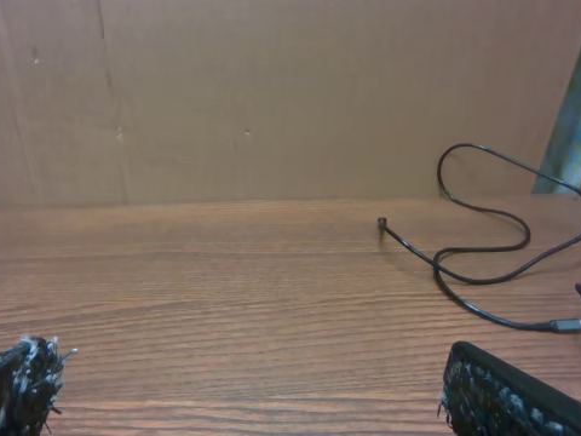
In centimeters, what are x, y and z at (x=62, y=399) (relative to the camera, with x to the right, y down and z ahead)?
(-17.6, 14.0, 28.7)

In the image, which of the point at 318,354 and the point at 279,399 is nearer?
the point at 279,399

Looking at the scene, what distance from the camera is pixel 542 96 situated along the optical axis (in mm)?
617

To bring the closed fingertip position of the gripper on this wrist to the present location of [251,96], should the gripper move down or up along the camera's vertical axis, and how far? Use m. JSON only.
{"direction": "up", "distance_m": 0.212}

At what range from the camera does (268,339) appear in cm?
35.6

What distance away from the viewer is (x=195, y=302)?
39.8 centimetres

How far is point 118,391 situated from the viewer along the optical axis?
0.972ft

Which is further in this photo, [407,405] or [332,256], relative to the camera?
[332,256]

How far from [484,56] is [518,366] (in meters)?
0.437

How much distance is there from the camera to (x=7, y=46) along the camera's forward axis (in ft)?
1.653

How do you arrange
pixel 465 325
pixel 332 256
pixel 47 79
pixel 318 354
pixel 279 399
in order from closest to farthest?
pixel 279 399 < pixel 318 354 < pixel 465 325 < pixel 332 256 < pixel 47 79

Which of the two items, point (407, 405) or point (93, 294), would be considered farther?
point (93, 294)

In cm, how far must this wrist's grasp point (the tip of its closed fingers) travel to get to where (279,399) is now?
22.9

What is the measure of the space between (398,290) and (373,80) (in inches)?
12.36

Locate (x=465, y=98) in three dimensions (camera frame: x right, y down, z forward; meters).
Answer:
(0.258, -0.178, 0.606)

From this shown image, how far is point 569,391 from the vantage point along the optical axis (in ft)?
1.045

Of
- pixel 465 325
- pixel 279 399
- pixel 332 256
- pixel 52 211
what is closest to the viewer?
pixel 279 399

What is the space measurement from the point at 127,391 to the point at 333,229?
1.106 ft

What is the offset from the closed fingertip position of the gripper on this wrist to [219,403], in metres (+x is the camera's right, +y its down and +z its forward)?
(-0.045, 0.105, 0.197)

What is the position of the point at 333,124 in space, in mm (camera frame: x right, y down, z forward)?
(63, -142, 601)

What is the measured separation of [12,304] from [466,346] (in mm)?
443

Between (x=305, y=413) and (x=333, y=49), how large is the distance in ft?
1.528

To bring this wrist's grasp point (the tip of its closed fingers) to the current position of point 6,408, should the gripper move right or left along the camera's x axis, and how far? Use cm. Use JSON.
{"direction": "left", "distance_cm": 4.5}

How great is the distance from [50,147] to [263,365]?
1.571ft

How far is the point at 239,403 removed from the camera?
0.959 ft

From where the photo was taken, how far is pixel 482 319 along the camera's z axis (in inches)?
15.45

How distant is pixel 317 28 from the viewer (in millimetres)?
540
